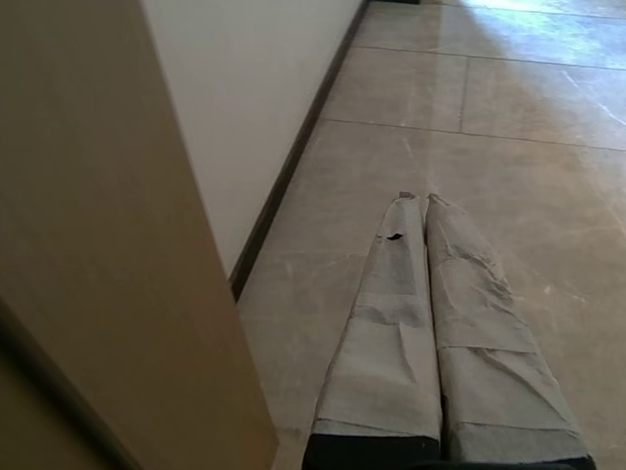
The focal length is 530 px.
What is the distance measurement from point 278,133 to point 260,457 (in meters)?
0.654

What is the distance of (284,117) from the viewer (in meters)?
1.128

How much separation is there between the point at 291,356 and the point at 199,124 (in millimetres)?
384

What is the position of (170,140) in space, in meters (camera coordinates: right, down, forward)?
(-0.096, -0.064, 0.373)

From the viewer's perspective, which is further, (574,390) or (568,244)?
(568,244)

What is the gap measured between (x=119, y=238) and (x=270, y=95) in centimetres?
75.3

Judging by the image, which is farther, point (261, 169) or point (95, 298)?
point (261, 169)

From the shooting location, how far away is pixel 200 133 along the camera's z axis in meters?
0.775

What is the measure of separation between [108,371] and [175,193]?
0.422 feet

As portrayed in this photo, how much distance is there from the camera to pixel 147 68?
33.7cm

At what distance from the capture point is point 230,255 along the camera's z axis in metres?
0.925

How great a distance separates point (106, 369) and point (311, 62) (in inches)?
41.90

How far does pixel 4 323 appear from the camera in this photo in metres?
0.254

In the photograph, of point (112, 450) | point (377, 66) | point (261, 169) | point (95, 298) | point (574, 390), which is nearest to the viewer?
point (95, 298)

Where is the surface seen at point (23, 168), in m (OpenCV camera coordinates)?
(-0.126, -0.029, 0.247)

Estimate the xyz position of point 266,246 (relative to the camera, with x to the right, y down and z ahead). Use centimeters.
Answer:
(-8.8, 2.3, 104.5)

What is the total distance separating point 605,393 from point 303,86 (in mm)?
877

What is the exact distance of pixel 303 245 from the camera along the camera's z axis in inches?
40.71

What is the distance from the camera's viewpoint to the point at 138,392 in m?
0.366

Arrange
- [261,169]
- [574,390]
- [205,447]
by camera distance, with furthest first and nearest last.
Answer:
1. [261,169]
2. [574,390]
3. [205,447]

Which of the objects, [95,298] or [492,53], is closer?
[95,298]

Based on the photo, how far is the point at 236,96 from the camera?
877mm

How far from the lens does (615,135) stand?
3.979ft
